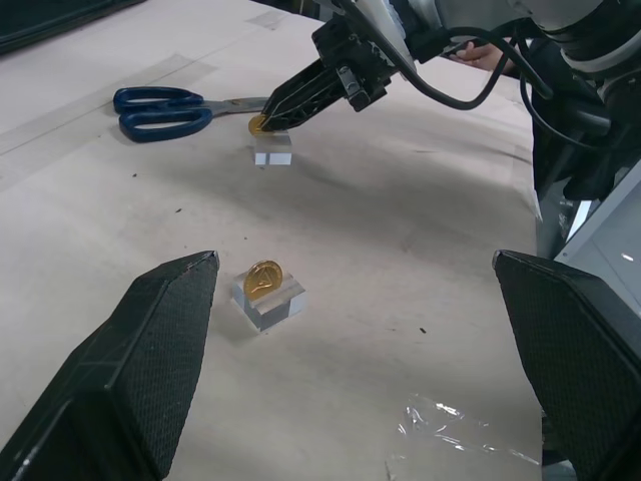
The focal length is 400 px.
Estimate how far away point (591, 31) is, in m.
0.248
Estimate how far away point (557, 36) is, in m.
0.258
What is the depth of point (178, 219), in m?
0.262
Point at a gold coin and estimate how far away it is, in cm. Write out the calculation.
Pixel: (263, 280)
Endpoints: (243, 288), (281, 269)
Size in the image = sqrt((281 - 243)^2 + (288 - 269)^2) = 42 px
Actual size: about 2.2 cm
Depth = focal length * actual size / size in the image = 400 * 2.2 / 42 = 21.0 cm
